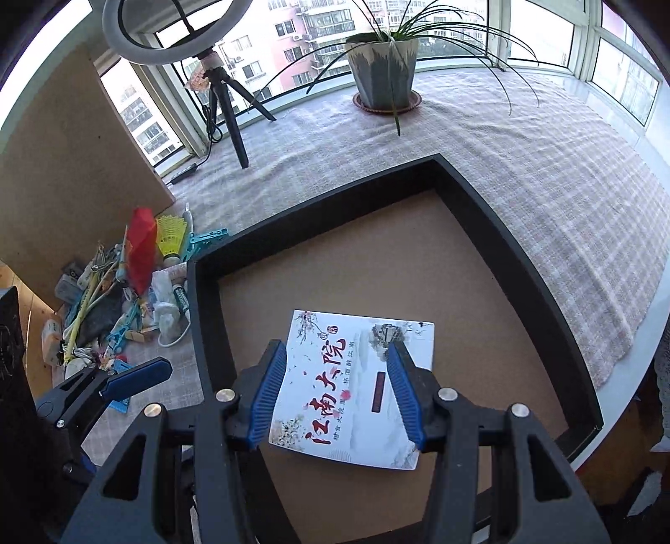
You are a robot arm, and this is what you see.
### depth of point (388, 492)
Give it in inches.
6.7 in

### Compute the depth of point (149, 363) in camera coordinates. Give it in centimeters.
14.1 cm

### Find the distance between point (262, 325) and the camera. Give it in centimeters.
26.4 cm

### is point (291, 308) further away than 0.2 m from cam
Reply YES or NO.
YES

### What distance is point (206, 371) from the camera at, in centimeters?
20.3 cm

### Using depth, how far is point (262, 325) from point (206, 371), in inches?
3.2 in

